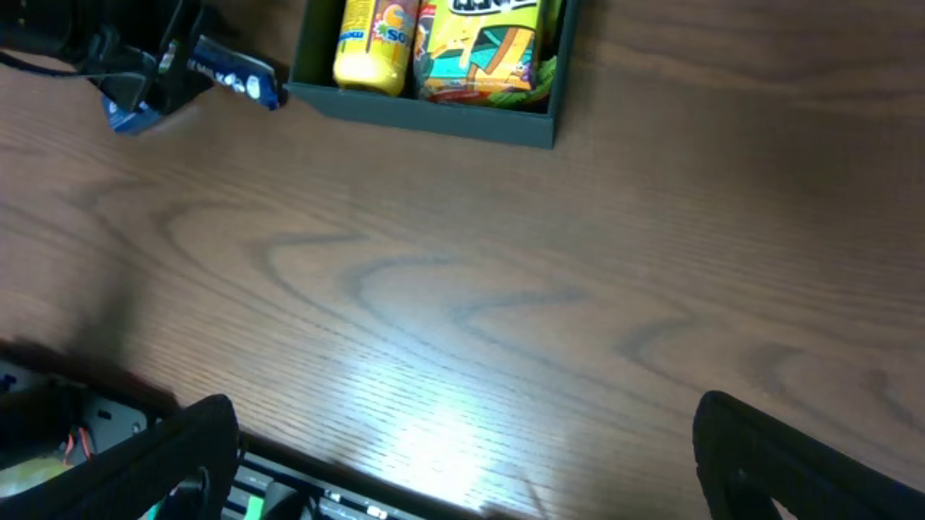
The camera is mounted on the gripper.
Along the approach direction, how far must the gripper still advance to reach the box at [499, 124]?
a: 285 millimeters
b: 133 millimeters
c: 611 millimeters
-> a: 285 millimeters
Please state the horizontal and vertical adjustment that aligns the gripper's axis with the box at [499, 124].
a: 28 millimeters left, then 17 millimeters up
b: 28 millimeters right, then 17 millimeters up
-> b: 28 millimeters right, then 17 millimeters up
